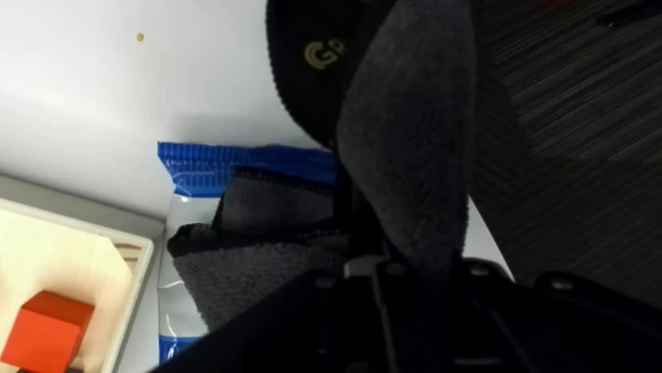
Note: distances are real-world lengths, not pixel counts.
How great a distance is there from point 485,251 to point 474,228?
0.018m

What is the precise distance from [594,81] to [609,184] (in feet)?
0.823

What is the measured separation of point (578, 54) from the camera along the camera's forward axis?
1182 millimetres

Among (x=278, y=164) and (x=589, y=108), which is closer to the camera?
(x=278, y=164)

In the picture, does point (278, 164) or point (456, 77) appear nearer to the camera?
point (456, 77)

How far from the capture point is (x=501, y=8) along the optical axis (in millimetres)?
1127

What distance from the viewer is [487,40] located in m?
1.126

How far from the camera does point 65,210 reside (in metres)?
0.223

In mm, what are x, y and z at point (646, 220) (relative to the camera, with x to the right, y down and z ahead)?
(785, 85, 1260)

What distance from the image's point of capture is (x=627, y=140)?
4.039ft

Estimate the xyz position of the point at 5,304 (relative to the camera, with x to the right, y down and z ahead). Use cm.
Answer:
(-17.4, 6.3, 25.9)

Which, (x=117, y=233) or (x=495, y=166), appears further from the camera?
(x=495, y=166)

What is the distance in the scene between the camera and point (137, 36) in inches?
10.55

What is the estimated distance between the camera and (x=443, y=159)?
0.428 feet

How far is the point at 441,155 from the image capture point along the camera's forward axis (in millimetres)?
130

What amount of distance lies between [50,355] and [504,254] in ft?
3.574

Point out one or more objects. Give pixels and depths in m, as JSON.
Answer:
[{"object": "cloth", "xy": [409, 111], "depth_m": 0.130}]

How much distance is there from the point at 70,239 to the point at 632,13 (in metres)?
1.345
